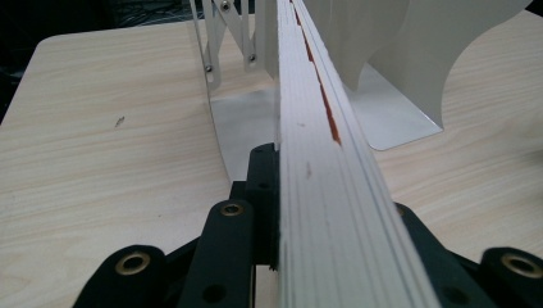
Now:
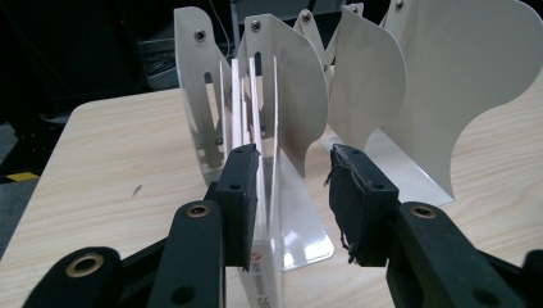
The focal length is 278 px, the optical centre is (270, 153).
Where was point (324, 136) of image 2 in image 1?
hidden
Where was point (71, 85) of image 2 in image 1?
[31, 34]
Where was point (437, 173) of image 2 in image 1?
[428, 106]
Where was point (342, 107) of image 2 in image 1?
[336, 36]
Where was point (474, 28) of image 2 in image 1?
out of view
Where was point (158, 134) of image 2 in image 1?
[138, 68]
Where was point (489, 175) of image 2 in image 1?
[476, 109]
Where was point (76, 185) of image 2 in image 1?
[50, 117]
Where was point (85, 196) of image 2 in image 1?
[62, 128]
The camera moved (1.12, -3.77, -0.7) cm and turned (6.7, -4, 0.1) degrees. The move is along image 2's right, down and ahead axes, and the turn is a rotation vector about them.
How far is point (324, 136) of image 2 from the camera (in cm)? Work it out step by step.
Same point in image 1: hidden, so can't triangulate
Depth ≈ 35.9 cm
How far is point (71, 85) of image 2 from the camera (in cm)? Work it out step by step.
Same point in image 1: (31, 34)
Lens distortion: small
With the camera's turn undone = (31, 34) rotated by (-6.7, 4, -0.1) degrees = (71, 76)
Disparity in y = 76 - 85 = -9 px, too small to triangulate
Depth ≈ 129.2 cm
